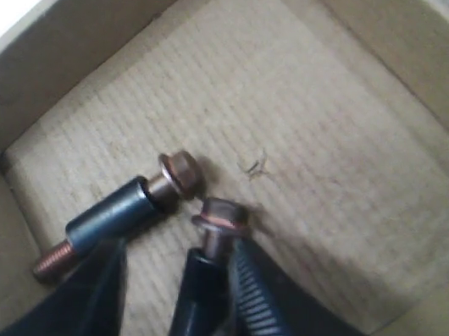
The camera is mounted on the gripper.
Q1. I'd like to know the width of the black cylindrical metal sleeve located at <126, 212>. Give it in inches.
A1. 0.6

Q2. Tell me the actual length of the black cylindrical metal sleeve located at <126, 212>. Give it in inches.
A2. 1.3

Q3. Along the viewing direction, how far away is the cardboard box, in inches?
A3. 6.1

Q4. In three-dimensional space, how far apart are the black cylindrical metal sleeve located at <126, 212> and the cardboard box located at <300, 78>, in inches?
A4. 3.2

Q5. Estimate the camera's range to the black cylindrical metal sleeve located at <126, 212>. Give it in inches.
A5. 5.8

